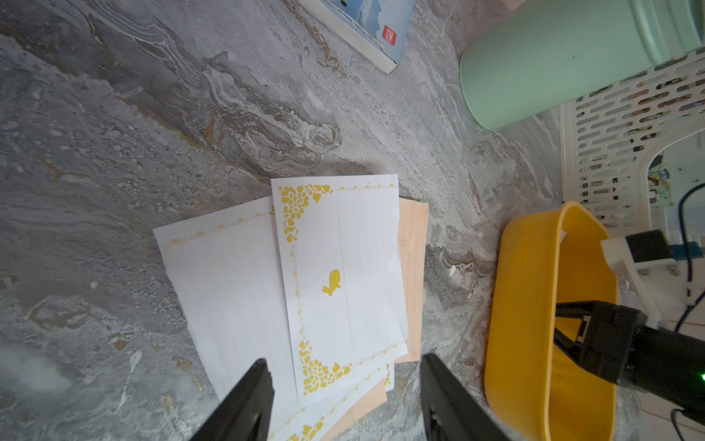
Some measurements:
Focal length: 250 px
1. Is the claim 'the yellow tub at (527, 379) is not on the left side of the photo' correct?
Yes.
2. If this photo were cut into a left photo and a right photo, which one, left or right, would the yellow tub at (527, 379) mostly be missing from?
Left.
